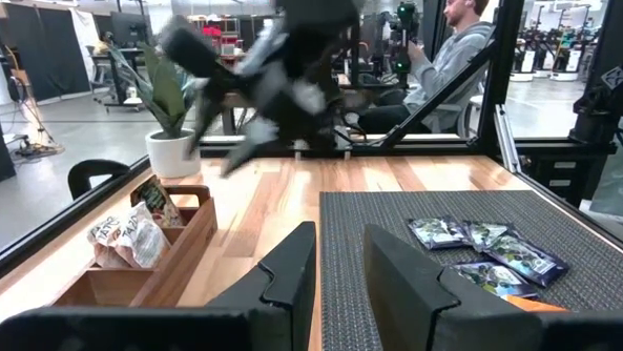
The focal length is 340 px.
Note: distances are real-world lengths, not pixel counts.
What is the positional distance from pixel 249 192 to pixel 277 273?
0.54 m

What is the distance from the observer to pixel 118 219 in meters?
0.34

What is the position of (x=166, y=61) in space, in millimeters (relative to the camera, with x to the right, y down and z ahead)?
(-242, -190, 573)

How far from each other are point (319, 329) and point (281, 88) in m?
0.21

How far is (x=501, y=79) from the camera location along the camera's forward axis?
0.68 m

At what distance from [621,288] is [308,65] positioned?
15.10 inches

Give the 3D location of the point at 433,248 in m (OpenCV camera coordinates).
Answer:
(0.149, 0.089, 0.411)

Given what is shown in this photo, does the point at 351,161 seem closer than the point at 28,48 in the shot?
Yes

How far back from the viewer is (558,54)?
3.94 metres

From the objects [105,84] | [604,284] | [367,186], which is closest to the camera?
[604,284]

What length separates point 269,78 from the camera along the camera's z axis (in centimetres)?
29.9

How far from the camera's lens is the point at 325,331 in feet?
0.98

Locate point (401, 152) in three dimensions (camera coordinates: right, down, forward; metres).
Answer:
(0.201, -0.050, 0.754)

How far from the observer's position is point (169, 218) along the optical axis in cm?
41.9

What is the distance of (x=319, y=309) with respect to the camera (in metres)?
0.33

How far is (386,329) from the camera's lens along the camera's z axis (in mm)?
84

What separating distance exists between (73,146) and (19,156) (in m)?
0.48

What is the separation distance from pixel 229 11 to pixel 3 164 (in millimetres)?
2572

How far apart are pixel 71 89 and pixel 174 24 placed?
508.5 cm

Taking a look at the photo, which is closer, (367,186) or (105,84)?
(367,186)

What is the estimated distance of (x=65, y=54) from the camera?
4202 mm

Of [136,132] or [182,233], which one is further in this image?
[136,132]

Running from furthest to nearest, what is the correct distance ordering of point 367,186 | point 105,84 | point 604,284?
point 105,84
point 367,186
point 604,284
